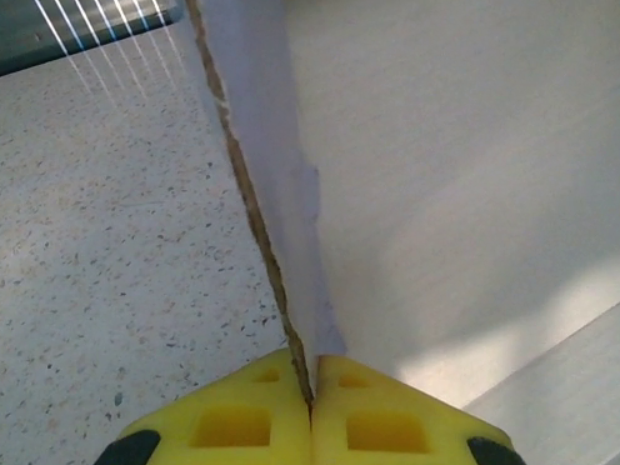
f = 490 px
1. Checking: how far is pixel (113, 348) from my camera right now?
8.0 in.
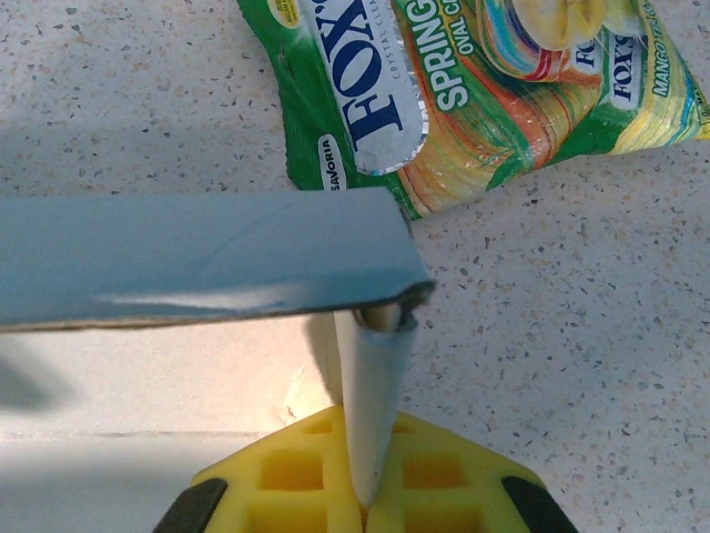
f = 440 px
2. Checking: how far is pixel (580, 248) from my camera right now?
6.7 in.
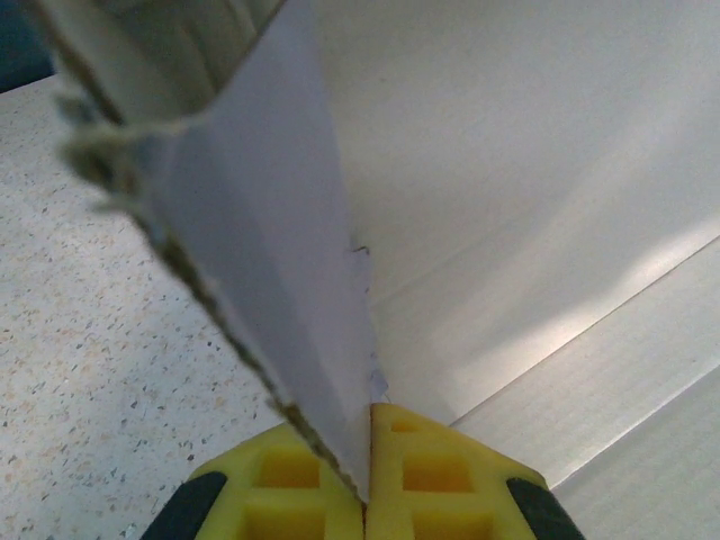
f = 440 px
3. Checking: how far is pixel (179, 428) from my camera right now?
6.3 in.
